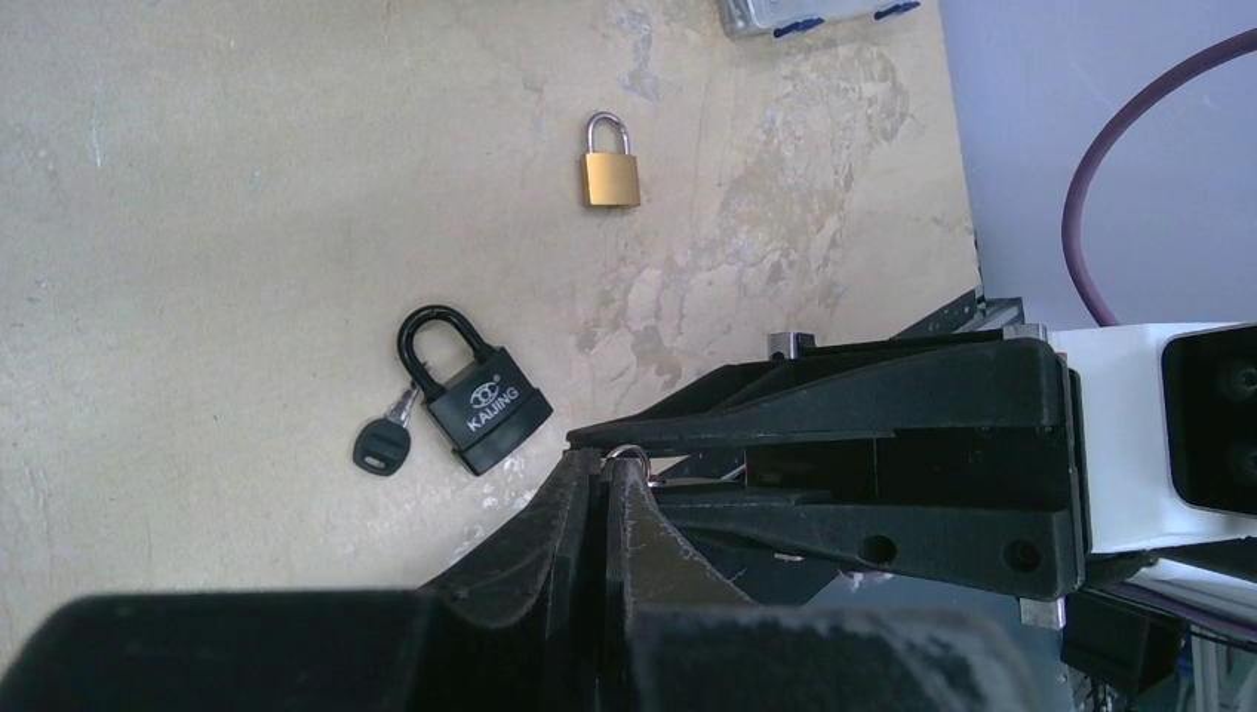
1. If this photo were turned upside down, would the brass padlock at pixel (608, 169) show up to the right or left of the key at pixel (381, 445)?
left
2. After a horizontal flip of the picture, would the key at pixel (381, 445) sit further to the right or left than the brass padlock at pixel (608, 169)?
right
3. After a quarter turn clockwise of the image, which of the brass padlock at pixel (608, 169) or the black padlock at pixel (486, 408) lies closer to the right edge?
the brass padlock
